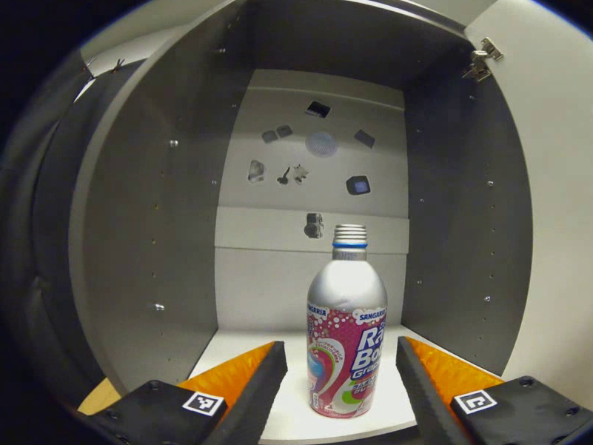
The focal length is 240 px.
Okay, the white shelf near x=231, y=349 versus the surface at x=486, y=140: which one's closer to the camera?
the surface at x=486, y=140
